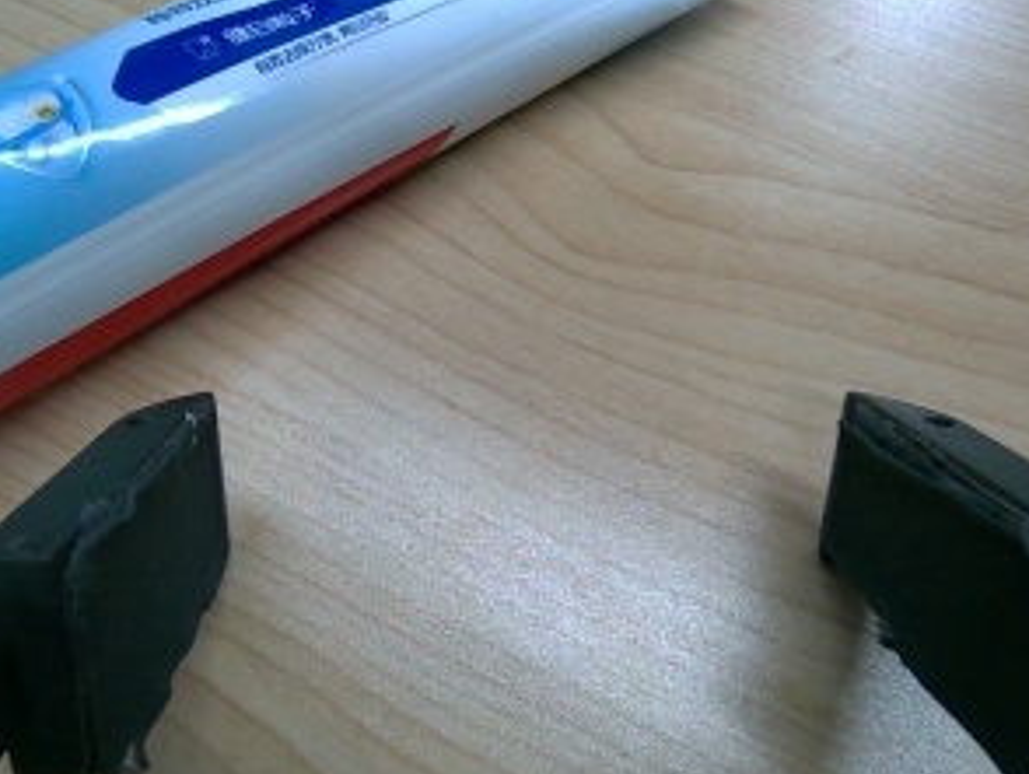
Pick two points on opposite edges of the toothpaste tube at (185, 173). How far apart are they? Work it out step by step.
Actual size ≈ 3.6 cm
Endpoints: (106, 32), (238, 267)
Apparent size = √((238 - 106)² + (267 - 32)²) = 270 px
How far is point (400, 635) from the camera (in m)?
0.099
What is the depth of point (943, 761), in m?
0.090
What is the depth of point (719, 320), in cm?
12.1
